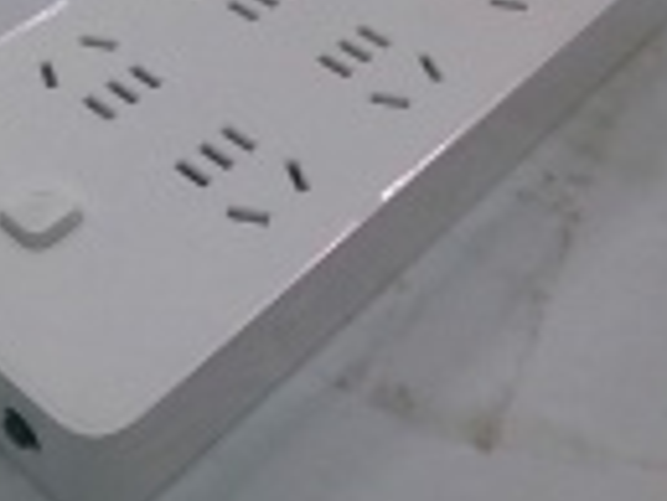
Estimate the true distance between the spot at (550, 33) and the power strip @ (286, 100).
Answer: 6.1 centimeters.
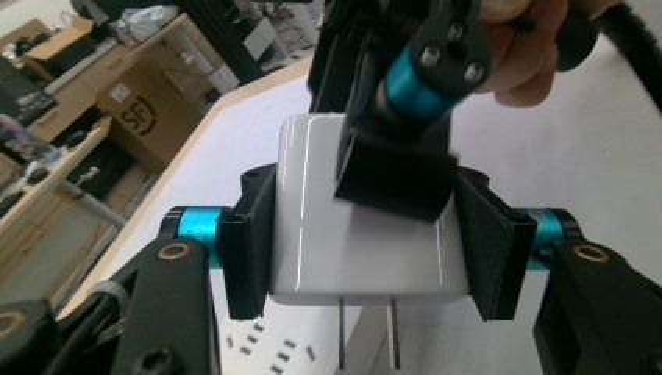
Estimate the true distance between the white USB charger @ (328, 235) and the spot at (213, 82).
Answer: 239.9 centimeters.
